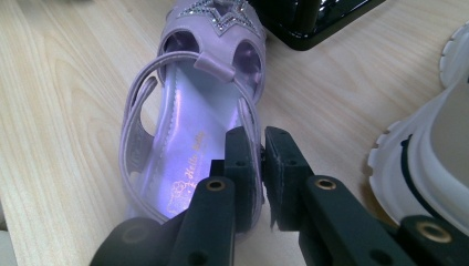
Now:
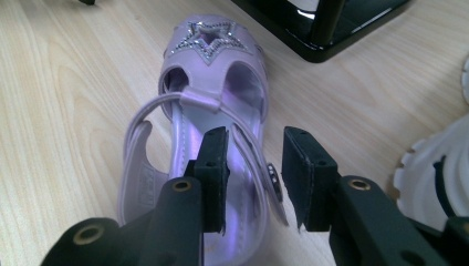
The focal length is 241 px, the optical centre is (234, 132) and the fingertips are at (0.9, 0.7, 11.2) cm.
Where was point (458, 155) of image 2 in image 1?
[421, 133]
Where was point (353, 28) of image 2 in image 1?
[337, 15]
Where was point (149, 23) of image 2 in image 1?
[141, 15]
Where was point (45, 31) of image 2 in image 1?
[41, 26]
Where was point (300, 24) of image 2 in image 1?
[285, 13]
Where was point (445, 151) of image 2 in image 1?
[412, 131]
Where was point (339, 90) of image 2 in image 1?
[322, 76]
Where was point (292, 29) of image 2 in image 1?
[278, 18]
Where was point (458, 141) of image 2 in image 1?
[423, 121]
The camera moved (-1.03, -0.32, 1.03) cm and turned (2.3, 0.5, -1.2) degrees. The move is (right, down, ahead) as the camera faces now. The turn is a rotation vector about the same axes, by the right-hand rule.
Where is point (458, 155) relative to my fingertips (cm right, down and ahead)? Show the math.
Match in image 1: (421, 133)
Lens distortion: small
Corrected for the turn = (421, 133) rotated by (-2.3, -0.5, 1.2) degrees = (418, 147)
Parallax in x = 418 - 458 = -40 px
Pixels from centre = 418 - 234 = 184 px
Depth = (focal length · move right - pixels from centre · move ahead) / parallax = (241 · (-1.03) - 184 · 1.03) / (-40) = (-248.23 - 189.52) / (-40) = -437.75 / (-40) = 10.9 cm
Right of the camera = (x - centre x) · depth / focal length = (458 - 234) · 10.9 / 241 = 10.1 cm
Down from the camera = (y - centre y) · depth / focal length = (155 - 132) · 10.9 / 241 = 1.0 cm
From the fingertips = (right, down, depth) - fingertips = (10.1, 1.0, 10.9) - (0.9, 0.7, 11.2) = (9.2, 0.3, -0.3) cm
Between the fingers? no
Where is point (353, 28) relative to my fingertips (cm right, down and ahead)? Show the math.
Match in image 1: (337, 15)
Lens distortion: small
Corrected for the turn = (337, 15) rotated by (-2.3, -0.5, 1.2) degrees = (335, 29)
Parallax in x = 335 - 353 = -18 px
Pixels from centre = 335 - 234 = 101 px
Depth = (focal length · move right - pixels from centre · move ahead) / parallax = (241 · (-1.03) - 101 · 1.03) / (-18) = (-248.23 - 104.03) / (-18) = -352.26 / (-18) = 19.6 cm
Right of the camera ≈ 9.8 cm
Down from the camera ≈ -8.6 cm
From the fingertips = (right, down, depth) - fingertips = (9.8, -8.6, 19.6) - (0.9, 0.7, 11.2) = (8.9, -9.3, 8.4) cm
Between the fingers? no
